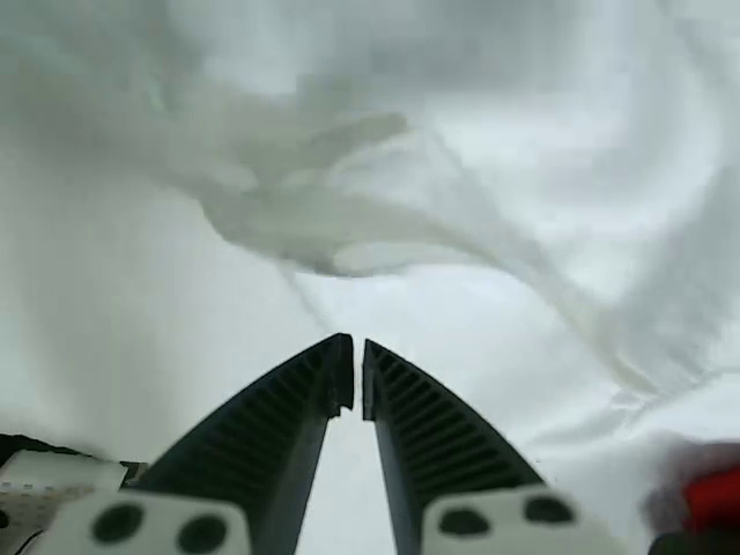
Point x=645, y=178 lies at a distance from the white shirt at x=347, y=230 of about 9.2 centimetres.
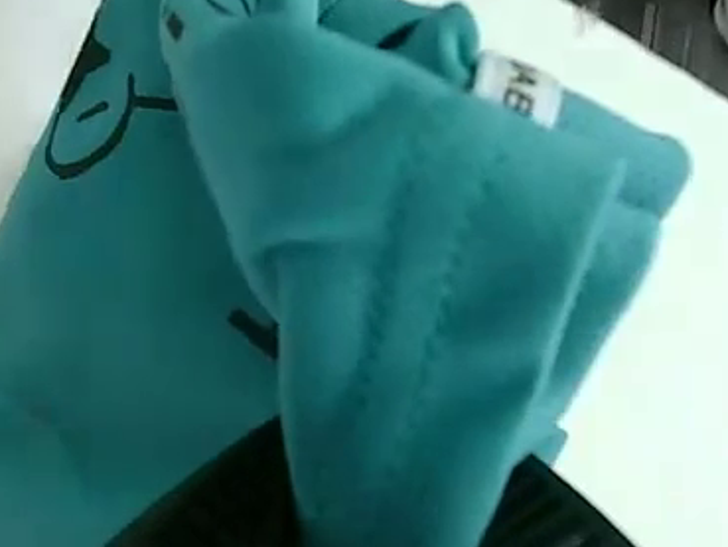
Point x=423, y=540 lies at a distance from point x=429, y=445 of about 1.2 centimetres.
